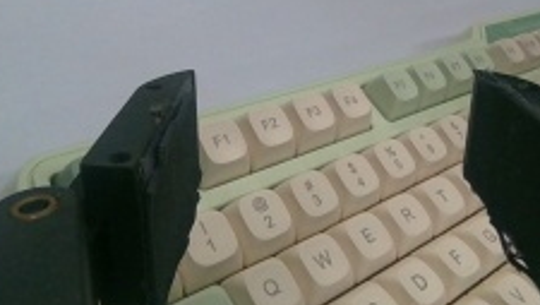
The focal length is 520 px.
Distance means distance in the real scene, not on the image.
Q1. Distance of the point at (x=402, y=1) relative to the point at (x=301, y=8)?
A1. Approximately 83 millimetres.

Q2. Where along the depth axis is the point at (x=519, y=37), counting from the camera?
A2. Close to 256 millimetres.

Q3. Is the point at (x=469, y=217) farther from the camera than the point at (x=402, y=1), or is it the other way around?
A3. The farther one is the point at (x=402, y=1).

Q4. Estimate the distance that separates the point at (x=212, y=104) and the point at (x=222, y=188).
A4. Somewhere around 71 millimetres.

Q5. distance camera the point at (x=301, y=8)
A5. Roughly 293 millimetres from the viewpoint.

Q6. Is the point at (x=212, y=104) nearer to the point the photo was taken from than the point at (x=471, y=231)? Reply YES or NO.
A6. NO

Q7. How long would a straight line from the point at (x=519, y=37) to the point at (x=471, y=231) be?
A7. Estimated: 134 millimetres.

